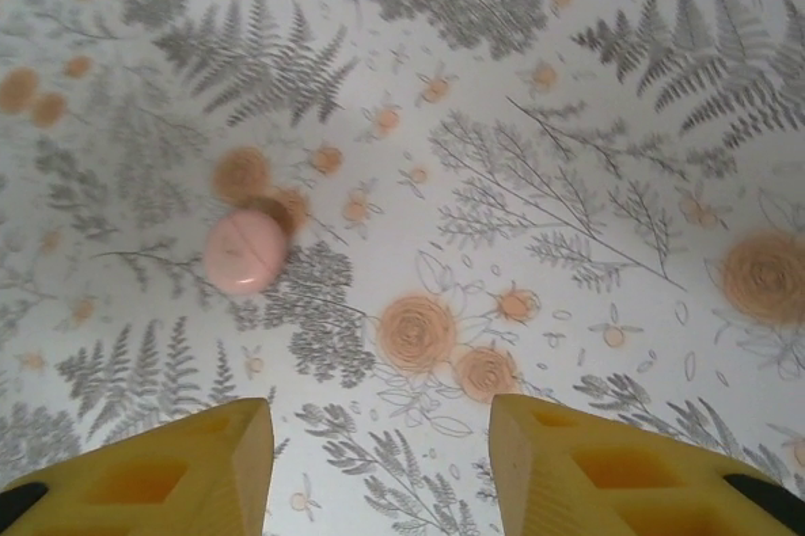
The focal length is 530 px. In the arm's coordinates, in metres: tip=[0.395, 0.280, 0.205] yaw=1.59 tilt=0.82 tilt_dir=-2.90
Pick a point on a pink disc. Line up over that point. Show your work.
Pink disc: at (245, 249)
Spot straight below the gripper: (462, 415)
Offset right in the image ≈ -0.111 m
Offset up in the image ≈ 0.088 m
Image right, in the arm's axes = (cos(yaw), sin(yaw)) = (cos(1.59), sin(1.59)) = (-0.019, 1.000)
Image up, in the arm's axes = (-sin(yaw), cos(yaw)) = (-1.000, -0.019)
Move = offset right · image right + offset up · image up = -0.111 · (-0.019, 1.000) + 0.088 · (-1.000, -0.019) = (-0.086, -0.113) m
New position = tip + move = (0.395, 0.280) + (-0.086, -0.113) = (0.309, 0.167) m
Distance to move = √((-0.086)² + (-0.113)²) = 0.142 m
Already lined up (within 0.02 m)? 0.142 ≥ 0.02, so no
